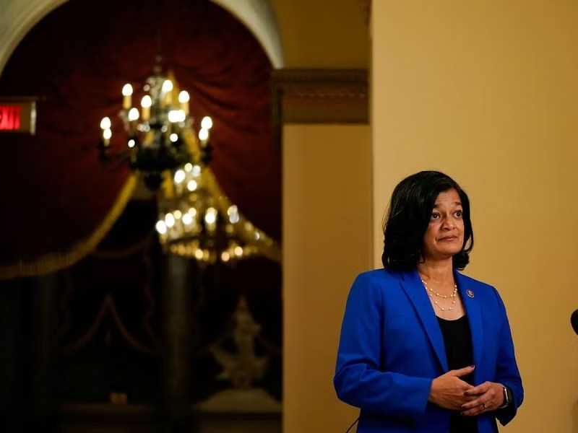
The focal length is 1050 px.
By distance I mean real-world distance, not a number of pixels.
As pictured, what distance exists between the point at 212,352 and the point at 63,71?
5369 millimetres

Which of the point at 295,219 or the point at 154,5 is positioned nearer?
the point at 295,219

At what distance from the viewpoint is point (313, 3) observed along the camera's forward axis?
28.9 ft

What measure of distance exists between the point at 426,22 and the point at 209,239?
8.03 m

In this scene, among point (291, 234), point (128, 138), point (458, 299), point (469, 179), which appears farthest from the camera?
point (128, 138)

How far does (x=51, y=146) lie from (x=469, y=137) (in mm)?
6647

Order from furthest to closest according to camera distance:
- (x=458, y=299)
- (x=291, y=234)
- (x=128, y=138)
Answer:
(x=128, y=138), (x=291, y=234), (x=458, y=299)

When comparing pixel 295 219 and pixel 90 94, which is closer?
pixel 295 219

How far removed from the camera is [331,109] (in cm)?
857

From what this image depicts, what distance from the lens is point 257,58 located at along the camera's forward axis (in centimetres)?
1130

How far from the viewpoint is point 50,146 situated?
35.7 feet

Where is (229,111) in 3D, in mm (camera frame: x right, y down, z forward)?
(-631, -1113, 11096)

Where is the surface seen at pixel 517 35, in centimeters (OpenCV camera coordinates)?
(115, -91, 527)

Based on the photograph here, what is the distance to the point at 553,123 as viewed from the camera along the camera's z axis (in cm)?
520

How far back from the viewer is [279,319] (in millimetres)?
14577

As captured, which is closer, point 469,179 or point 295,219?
point 469,179

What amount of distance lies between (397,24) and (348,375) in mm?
2580

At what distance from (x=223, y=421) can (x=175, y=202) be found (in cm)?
329

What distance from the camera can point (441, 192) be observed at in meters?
3.23

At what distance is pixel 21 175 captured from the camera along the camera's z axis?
10654 mm

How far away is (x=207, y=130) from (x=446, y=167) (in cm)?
476

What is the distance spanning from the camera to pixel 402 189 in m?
3.25

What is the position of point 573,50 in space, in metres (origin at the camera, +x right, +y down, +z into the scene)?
(1.43, -0.83, 5.28)
